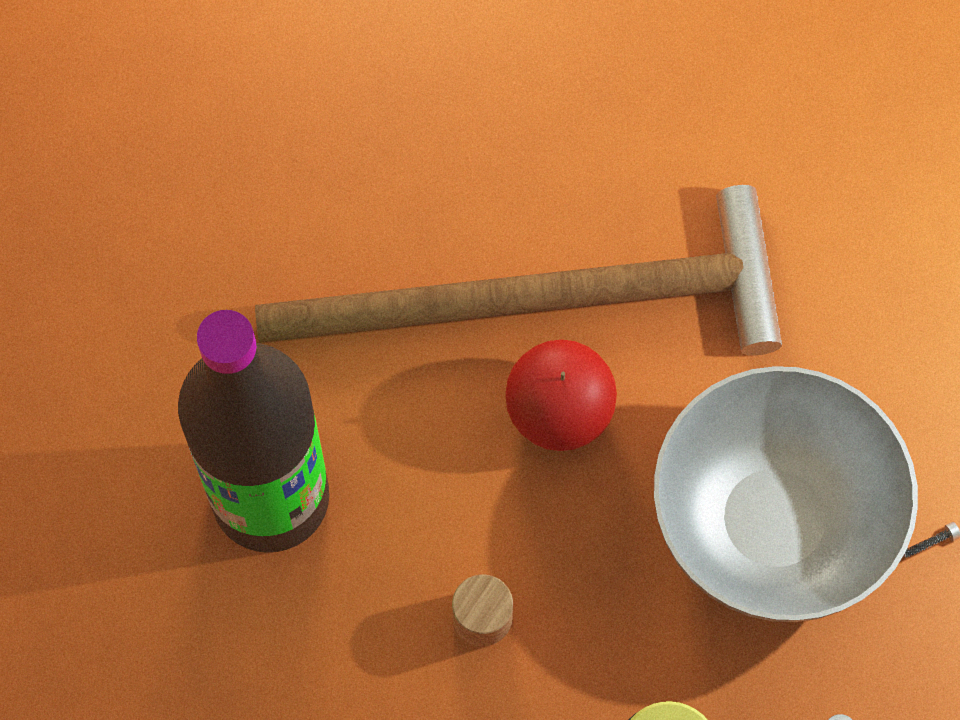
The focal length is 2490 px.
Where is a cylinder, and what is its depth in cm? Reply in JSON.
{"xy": [482, 610], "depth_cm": 153.8}
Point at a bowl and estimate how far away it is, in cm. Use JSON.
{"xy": [785, 494], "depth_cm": 159.5}
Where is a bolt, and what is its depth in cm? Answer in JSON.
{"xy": [935, 539], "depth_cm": 158.1}
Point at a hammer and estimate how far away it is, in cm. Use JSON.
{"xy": [563, 290], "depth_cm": 161.9}
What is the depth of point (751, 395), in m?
1.580
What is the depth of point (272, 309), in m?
1.615
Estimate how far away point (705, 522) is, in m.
1.586
